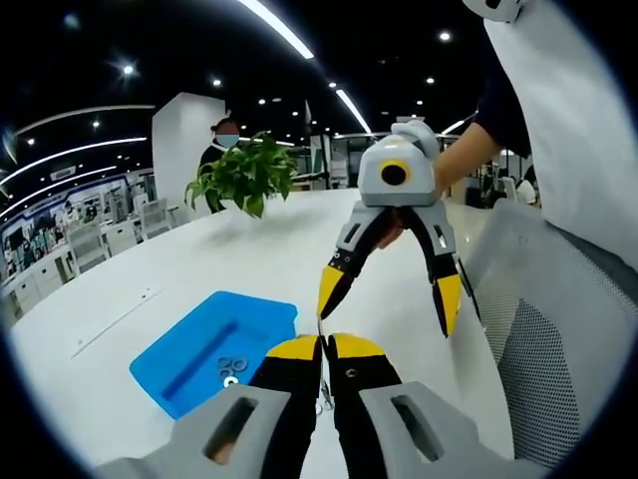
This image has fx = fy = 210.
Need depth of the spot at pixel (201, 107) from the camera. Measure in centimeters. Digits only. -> 252
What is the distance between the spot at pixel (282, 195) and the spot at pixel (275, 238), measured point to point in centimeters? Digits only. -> 17
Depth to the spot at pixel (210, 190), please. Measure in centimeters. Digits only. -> 61
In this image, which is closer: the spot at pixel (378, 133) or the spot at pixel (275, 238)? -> spot at pixel (275, 238)
